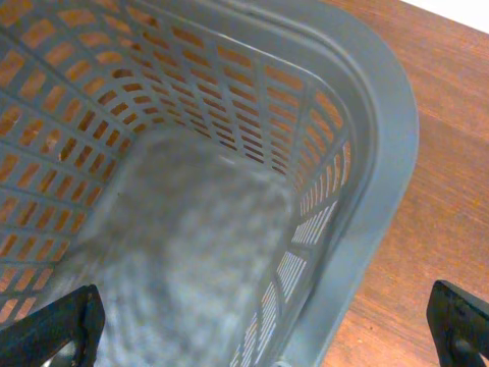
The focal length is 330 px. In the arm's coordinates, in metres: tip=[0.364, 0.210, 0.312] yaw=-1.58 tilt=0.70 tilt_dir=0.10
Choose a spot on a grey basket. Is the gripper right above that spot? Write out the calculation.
Grey basket: pixel (265, 72)
Spot straight below the gripper: (289, 274)
Error right in the picture ≈ -0.010 m
Error up in the picture ≈ 0.128 m
Picture right, in the arm's axes = (cos(yaw), sin(yaw)) = (cos(-1.58), sin(-1.58)) = (-0.009, -1.000)
Picture up, in the arm's axes = (-sin(yaw), cos(yaw)) = (1.000, -0.009)
Move = error right × picture right + error up × picture up = -0.010 × (-0.009, -1.000) + 0.128 × (1.000, -0.009) = (0.128, 0.009) m
New position = tip + move = (0.364, 0.210) + (0.128, 0.009) = (0.492, 0.219) m
Length of the move = √(0.128² + 0.009²) = 0.128 m
Lined up (within 0.02 m)? 0.128 ≥ 0.02, so no
